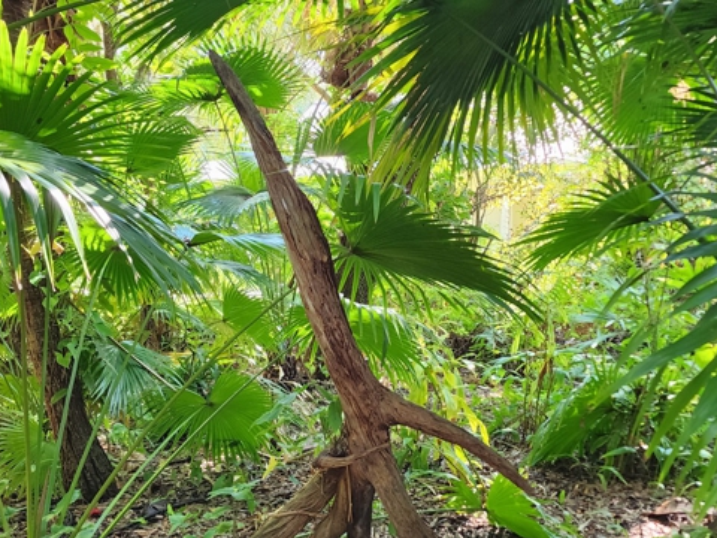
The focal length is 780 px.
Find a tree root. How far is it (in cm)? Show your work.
Pixel: (453, 437)
Endpoints: (389, 398), (534, 487)
Size in the image = √((534 - 389)² + (487 - 398)²) = 170 px
Real size ≈ 45.4 cm
Distance = focal length × real size / size in the image = 780 × 45.4 / 170 = 208.3 cm
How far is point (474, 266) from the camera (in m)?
2.077
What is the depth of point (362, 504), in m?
2.189
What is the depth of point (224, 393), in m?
2.962
